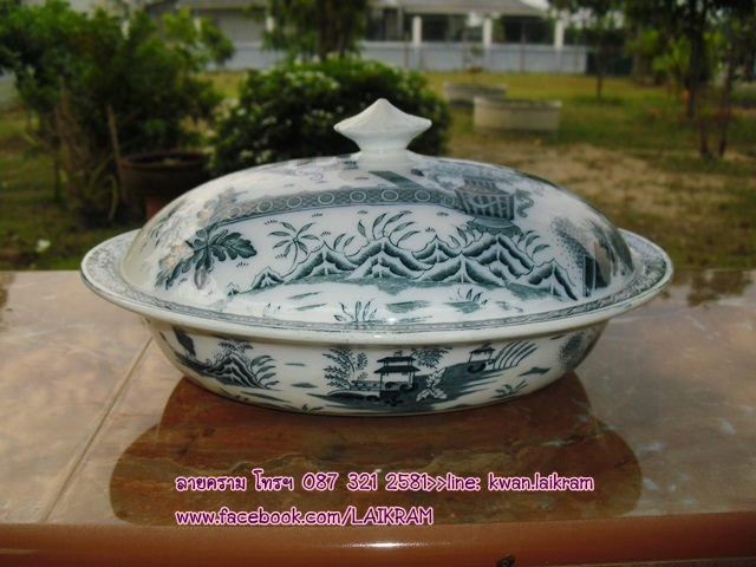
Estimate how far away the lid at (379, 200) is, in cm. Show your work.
Endpoints: (119, 265), (635, 262)
True size ≈ 26.4 cm
Size in the image = √((635 − 119)² + (265 − 262)²) = 516 px
Focal length ≈ 790 px
Depth = focal length × true size / size in the image = 790 × 26.4 / 516 = 40.4 cm
